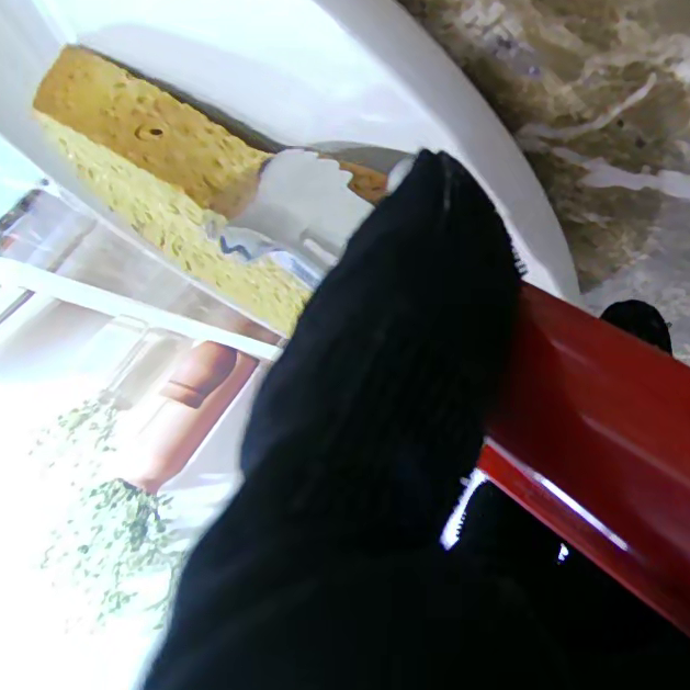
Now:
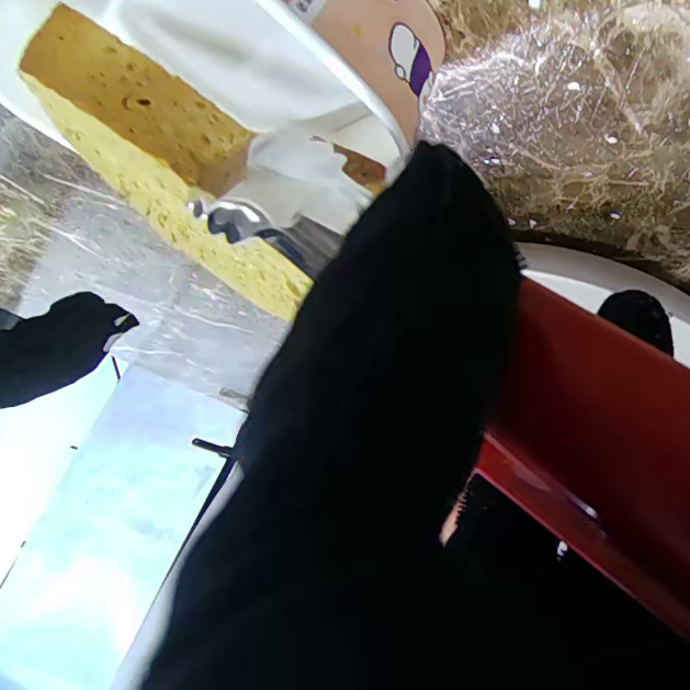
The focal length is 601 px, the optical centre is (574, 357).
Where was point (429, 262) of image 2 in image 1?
on the gripper
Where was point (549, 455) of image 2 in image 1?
on the gripper
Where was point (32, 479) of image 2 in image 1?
out of view
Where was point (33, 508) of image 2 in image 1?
out of view
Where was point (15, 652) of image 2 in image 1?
out of view
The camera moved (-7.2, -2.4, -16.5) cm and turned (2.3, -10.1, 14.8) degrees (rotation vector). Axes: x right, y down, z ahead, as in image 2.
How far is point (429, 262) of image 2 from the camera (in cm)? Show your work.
In image 1: it moves with the camera, so can't triangulate
Estimated depth: about 7.2 cm
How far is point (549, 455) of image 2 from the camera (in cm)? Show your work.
In image 1: it moves with the camera, so can't triangulate
Estimated depth: about 9.2 cm
